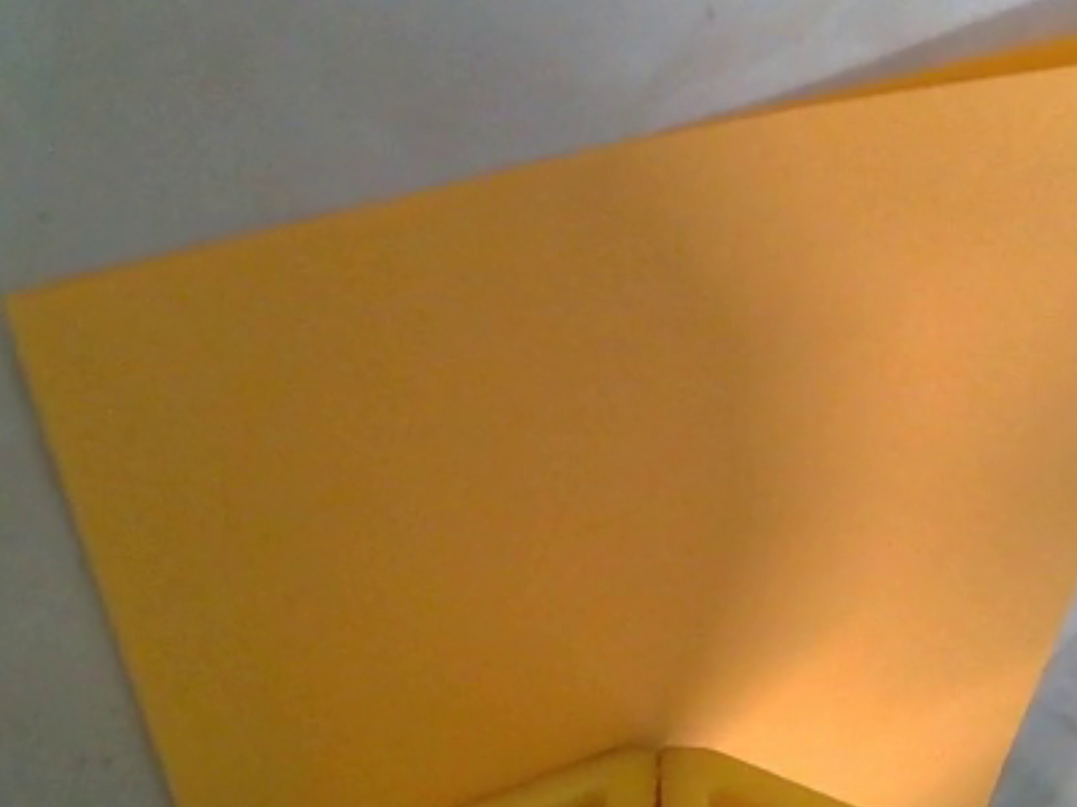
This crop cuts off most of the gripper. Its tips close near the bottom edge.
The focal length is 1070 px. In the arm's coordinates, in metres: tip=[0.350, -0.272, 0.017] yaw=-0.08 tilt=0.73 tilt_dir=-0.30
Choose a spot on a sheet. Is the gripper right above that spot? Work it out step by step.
Sheet: at (638, 403)
Where the gripper would land: (645, 789)
Error right in the picture ≈ -0.002 m
Error up in the picture ≈ 0.043 m
Picture right, in the arm's axes = (cos(yaw), sin(yaw)) = (cos(-0.08), sin(-0.08)) = (0.997, -0.080)
Picture up, in the arm's axes = (-sin(yaw), cos(yaw)) = (0.080, 0.997)
Move = error right · picture right + error up · picture up = -0.002 · (0.997, -0.080) + 0.043 · (0.080, 0.997) = (0.001, 0.043) m
Goal = tip + move = (0.350, -0.272) + (0.001, 0.043) = (0.351, -0.229) m
Length of the move = √(0.001² + 0.043²) = 0.043 m
Lined up (within 0.02 m)? 0.043 ≥ 0.02, so no
